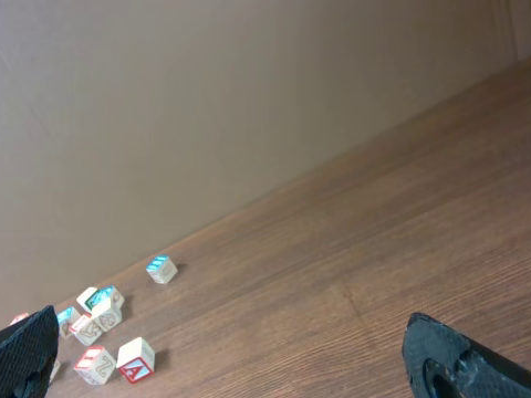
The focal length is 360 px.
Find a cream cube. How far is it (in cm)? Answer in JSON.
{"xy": [95, 366], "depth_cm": 40.5}
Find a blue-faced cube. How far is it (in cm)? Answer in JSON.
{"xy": [162, 270], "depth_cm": 53.7}
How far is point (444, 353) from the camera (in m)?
0.077
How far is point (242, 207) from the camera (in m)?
0.633
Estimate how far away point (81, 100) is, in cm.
55.1
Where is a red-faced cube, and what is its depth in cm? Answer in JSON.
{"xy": [85, 330], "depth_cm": 49.2}
